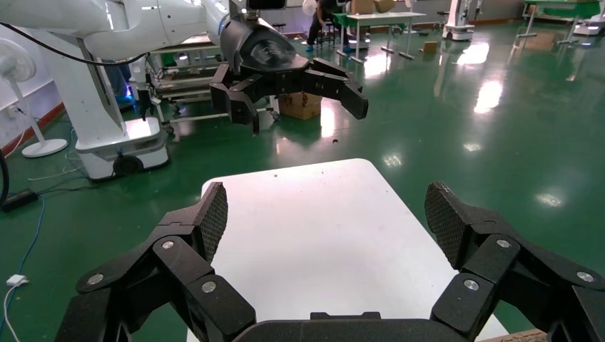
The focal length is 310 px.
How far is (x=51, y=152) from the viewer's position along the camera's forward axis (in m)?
2.446

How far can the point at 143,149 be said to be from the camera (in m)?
2.213

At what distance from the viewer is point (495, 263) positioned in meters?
0.089
